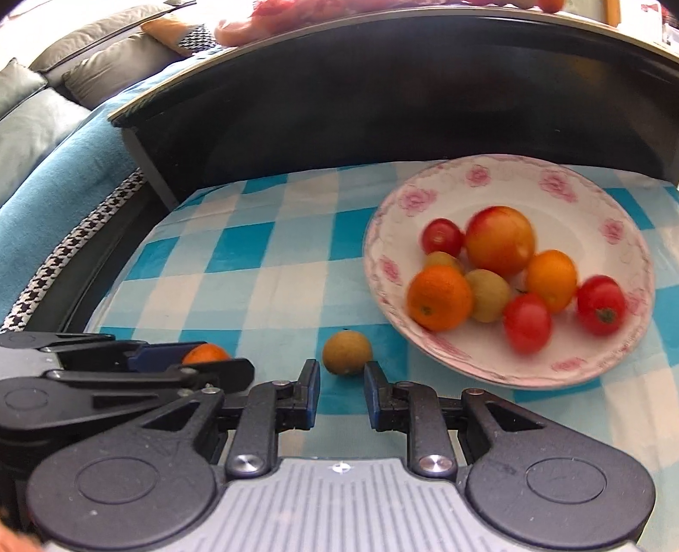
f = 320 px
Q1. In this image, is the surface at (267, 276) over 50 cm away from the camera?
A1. No.

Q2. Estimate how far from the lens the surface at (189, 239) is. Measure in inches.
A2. 11.8 in.

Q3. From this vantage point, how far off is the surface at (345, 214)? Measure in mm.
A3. 267 mm.

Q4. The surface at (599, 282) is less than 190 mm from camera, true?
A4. Yes.

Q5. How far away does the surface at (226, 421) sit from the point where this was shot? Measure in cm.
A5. 8.2 cm.

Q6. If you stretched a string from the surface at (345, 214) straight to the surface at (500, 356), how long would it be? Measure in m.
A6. 0.172 m.

